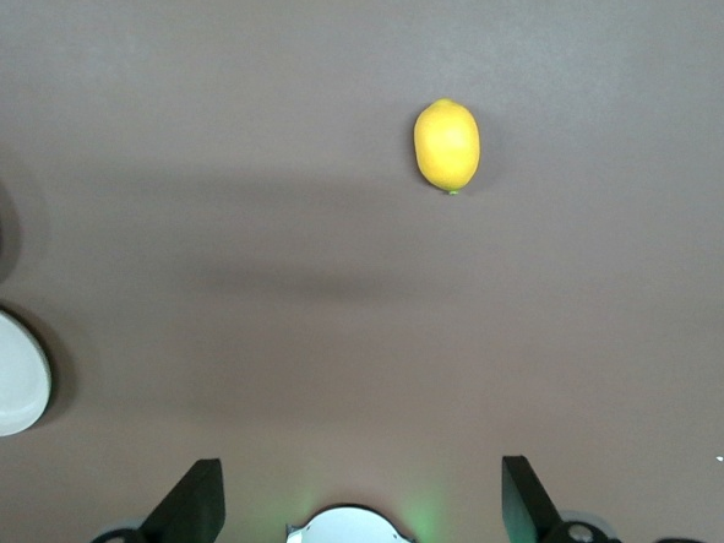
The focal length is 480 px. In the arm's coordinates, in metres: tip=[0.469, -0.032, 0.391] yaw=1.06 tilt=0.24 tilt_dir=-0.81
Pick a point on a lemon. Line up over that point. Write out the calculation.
Lemon: at (445, 129)
Spot straight below the gripper: (405, 228)
Gap right in the picture ≈ 0.039 m
Gap up in the picture ≈ 0.104 m
Picture right, in the arm's axes = (cos(yaw), sin(yaw)) = (cos(1.06), sin(1.06)) = (0.489, 0.872)
Picture up, in the arm's axes = (-sin(yaw), cos(yaw)) = (-0.872, 0.489)
Move = gap right · picture right + gap up · picture up = 0.039 · (0.489, 0.872) + 0.104 · (-0.872, 0.489) = (-0.072, 0.085) m
Goal = tip + move = (0.469, -0.032) + (-0.072, 0.085) = (0.397, 0.053) m
Length of the move = √((-0.072)² + 0.085²) = 0.111 m
Lined up to begin with (within 0.02 m)? 0.111 ≥ 0.02, so no
